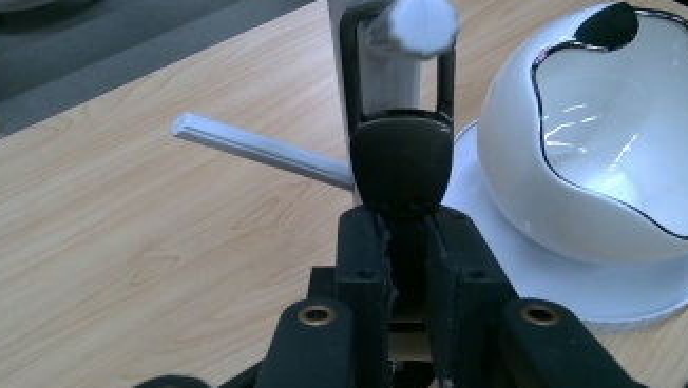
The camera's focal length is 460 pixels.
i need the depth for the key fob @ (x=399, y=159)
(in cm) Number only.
9.8
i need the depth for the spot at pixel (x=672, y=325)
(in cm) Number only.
23.9
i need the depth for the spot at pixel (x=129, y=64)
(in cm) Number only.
141.5
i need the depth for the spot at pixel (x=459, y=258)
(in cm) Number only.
8.3
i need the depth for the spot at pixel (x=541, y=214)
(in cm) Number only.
21.3
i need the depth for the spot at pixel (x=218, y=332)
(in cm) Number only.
25.3
